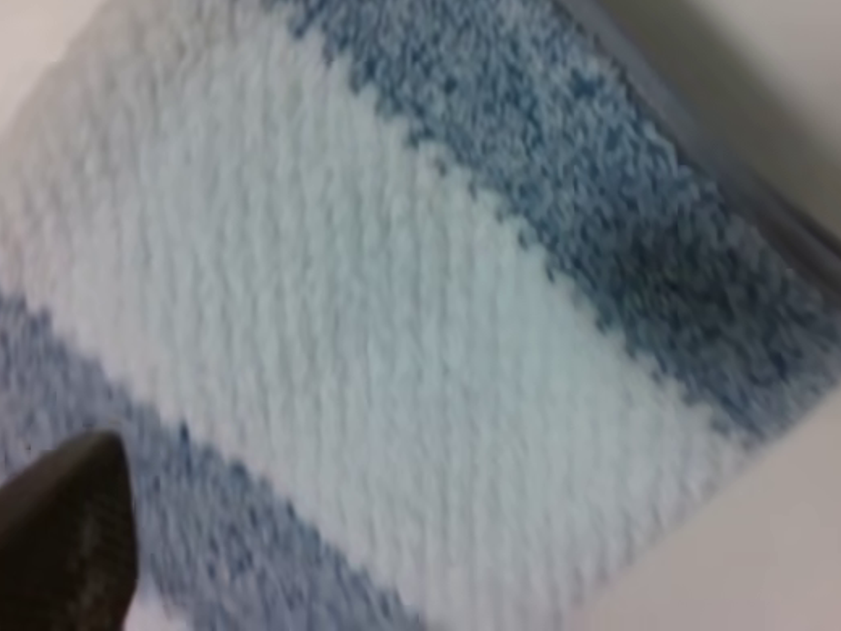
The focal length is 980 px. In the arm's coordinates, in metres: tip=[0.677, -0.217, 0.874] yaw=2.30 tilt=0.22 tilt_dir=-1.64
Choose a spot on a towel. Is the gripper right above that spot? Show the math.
Towel: pixel (392, 309)
Where the gripper would land: (540, 272)
Offset right in the picture ≈ -0.034 m
Offset up in the picture ≈ -0.011 m
Picture right, in the arm's axes = (cos(yaw), sin(yaw)) = (cos(2.30), sin(2.30)) = (-0.666, 0.746)
Picture up, in the arm's axes = (-sin(yaw), cos(yaw)) = (-0.746, -0.666)
Move = offset right * picture right + offset up * picture up = -0.034 * (-0.666, 0.746) + (-0.011) * (-0.746, -0.666) = (0.031, -0.018) m
Goal = tip + move = (0.677, -0.217) + (0.031, -0.018) = (0.708, -0.235) m
Distance to move = sqrt(0.031^2 + (-0.018)^2) = 0.036 m
Lined up (within 0.02 m)? 0.036 >= 0.02, so no
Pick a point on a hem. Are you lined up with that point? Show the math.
Hem: pixel (652, 86)
Where the gripper would land: (540, 272)
Offset right in the picture ≈ 0.022 m
Offset up in the picture ≈ 0.041 m
Picture right, in the arm's axes = (cos(yaw), sin(yaw)) = (cos(2.30), sin(2.30)) = (-0.666, 0.746)
Picture up, in the arm's axes = (-sin(yaw), cos(yaw)) = (-0.746, -0.666)
Move = offset right * picture right + offset up * picture up = 0.022 * (-0.666, 0.746) + 0.041 * (-0.746, -0.666) = (-0.045, -0.011) m
Goal = tip + move = (0.677, -0.217) + (-0.045, -0.011) = (0.632, -0.228) m
Distance to move = sqrt((-0.045)^2 + (-0.011)^2) = 0.046 m
Lined up (within 0.02 m)? 0.046 >= 0.02, so no
